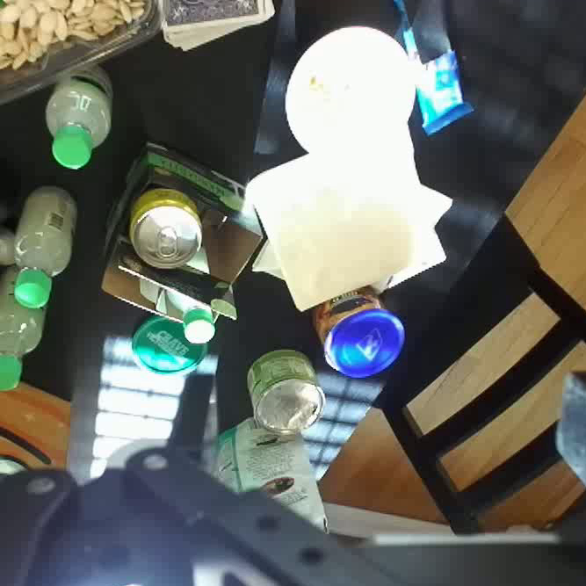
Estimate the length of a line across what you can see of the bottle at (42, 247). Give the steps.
Actual size ~ 4.8 cm
Endpoints: (14, 243), (70, 251)
Size in the image = sqrt((70 - 14)**2 + (251 - 243)**2) = 57 px
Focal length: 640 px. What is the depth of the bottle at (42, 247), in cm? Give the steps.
Depth = focal length * actual size / size in the image = 640 * 4.8 / 57 = 53.9 cm
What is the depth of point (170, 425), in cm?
82.5
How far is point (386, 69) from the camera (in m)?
0.55
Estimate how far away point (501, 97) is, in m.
0.65
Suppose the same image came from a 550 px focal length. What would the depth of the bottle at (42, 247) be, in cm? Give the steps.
Depth = focal length * actual size / size in the image = 550 * 4.8 / 57 = 46.3 cm
